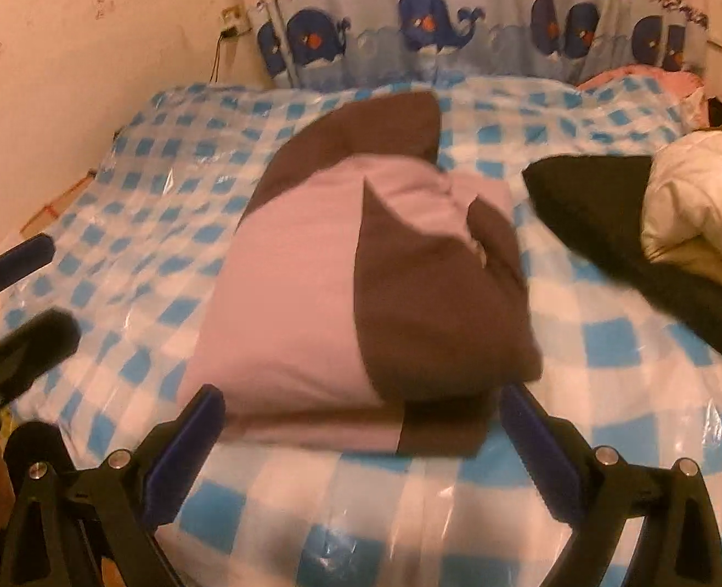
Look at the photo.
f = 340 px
The whale curtain at [427, 20] lies at roughly 75 cm from the camera.
Going straight from the spot at [608, 216] to the spot at [554, 138] covers 38 cm.
The image puts the spot at [554, 138] at a depth of 59 cm.
Looking at the spot at [246, 346] and the spot at [608, 216], the camera sits closer to the spot at [246, 346].
A string stretched from the spot at [263, 345] to the whale curtain at [427, 20] would measure 103 cm.
The camera's distance to the spot at [550, 423] comes out to 8 cm.
The z-distance from the camera to the spot at [628, 117] is 59 cm.
Straight-line distance, the spot at [246, 346] to the spot at [628, 117]: 101 cm.
